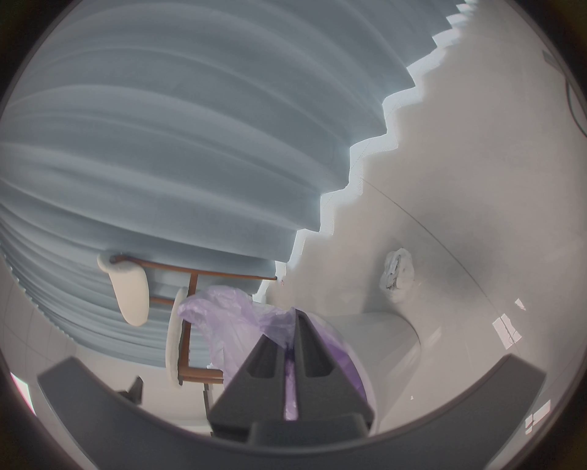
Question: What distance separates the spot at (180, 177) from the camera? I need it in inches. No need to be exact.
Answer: 12

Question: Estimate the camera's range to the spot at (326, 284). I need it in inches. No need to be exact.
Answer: 19

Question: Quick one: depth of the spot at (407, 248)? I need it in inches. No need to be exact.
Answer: 12

